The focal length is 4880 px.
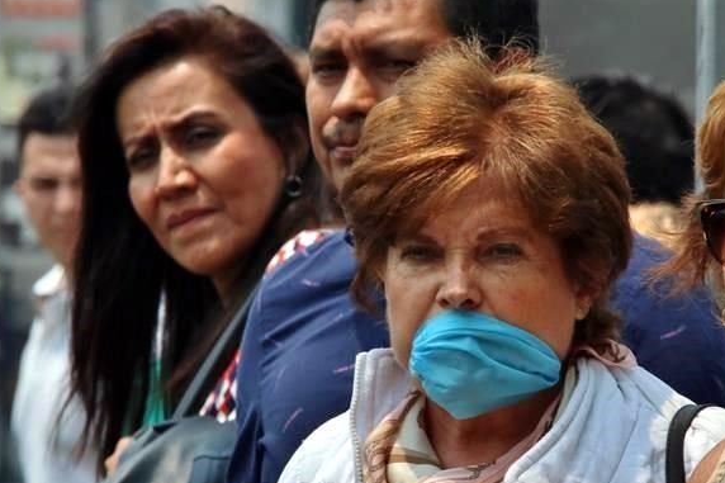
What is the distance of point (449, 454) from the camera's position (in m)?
6.25

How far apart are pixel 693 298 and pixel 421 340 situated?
2.97ft

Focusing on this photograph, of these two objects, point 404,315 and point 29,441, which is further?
point 29,441

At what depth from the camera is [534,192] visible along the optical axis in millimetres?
6119

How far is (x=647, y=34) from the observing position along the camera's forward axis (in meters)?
13.3

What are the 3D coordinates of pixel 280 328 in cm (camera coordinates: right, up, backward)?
(-12, -13, -729)

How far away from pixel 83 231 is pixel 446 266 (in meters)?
3.55

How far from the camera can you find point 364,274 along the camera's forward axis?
6.59m

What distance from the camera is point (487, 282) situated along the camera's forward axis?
19.9 ft

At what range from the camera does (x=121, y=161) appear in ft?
31.0

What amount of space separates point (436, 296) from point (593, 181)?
0.88 feet

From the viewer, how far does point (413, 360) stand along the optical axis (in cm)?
607

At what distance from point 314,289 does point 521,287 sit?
1.22 metres

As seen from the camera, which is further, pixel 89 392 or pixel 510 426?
pixel 89 392

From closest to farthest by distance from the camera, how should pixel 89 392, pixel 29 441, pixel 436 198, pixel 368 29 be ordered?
pixel 436 198 → pixel 368 29 → pixel 89 392 → pixel 29 441

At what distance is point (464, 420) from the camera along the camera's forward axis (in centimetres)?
622

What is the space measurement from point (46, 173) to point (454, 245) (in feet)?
24.5

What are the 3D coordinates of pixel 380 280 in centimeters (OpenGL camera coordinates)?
(2, -5, -657)

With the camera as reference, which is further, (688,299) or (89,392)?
(89,392)

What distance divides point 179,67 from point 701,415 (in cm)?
315

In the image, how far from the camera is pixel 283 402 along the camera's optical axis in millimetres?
7005

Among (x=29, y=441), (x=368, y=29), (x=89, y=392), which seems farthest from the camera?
(x=29, y=441)

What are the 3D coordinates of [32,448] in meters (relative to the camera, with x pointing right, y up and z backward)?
(-0.80, -0.50, -11.88)
